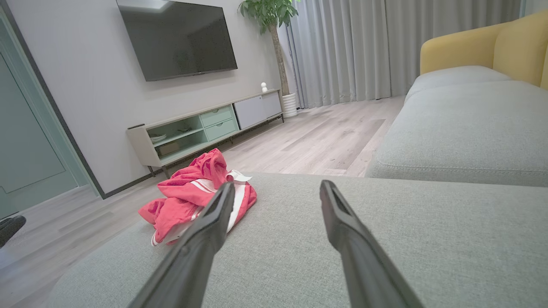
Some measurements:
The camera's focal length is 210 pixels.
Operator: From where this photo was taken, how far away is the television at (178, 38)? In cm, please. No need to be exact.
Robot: 211 centimeters or so.
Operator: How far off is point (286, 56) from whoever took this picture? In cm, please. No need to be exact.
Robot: I'd say 368 centimeters.
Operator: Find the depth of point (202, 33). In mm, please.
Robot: 2314 millimeters from the camera.
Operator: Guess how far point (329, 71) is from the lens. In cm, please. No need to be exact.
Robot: Point (329, 71) sits about 350 centimeters away.
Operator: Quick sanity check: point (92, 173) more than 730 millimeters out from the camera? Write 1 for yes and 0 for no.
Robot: 1
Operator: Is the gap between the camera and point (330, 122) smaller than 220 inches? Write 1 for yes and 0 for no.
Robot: 1
